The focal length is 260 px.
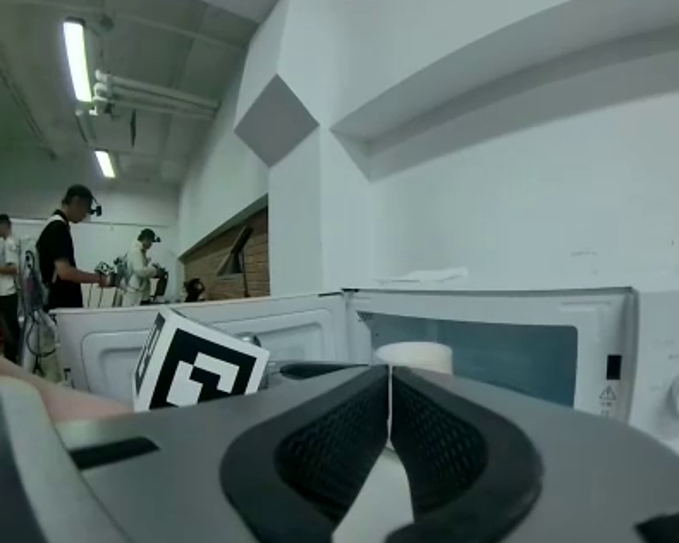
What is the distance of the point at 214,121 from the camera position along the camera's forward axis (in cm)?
261.4

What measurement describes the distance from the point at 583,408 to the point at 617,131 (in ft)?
1.71

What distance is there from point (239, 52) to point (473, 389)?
3.09 m

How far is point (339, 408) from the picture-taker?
0.08 meters

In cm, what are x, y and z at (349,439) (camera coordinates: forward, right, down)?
(8.4, 0.2, 5.8)

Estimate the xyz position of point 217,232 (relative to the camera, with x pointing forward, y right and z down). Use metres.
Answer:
(2.383, -1.142, -0.338)

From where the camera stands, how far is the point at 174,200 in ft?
17.05

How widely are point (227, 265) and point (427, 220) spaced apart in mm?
965

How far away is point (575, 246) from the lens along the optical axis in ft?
1.24

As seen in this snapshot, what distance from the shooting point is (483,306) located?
8.96 inches

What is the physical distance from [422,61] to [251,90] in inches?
25.69

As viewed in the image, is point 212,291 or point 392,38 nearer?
point 392,38

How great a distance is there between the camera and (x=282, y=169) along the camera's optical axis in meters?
0.95

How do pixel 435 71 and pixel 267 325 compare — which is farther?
pixel 435 71

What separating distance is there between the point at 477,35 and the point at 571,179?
359 mm

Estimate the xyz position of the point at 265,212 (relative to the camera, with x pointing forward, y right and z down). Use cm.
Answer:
(160.9, -46.7, -36.0)

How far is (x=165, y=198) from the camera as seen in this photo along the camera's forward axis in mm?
5099

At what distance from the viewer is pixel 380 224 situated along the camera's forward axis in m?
0.81

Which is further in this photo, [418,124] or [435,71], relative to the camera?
[418,124]

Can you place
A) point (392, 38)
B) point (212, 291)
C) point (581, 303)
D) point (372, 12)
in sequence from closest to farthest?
point (581, 303)
point (392, 38)
point (372, 12)
point (212, 291)

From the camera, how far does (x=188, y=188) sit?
156.56 inches

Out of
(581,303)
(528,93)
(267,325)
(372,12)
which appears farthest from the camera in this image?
(372,12)

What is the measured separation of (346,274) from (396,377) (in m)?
0.67
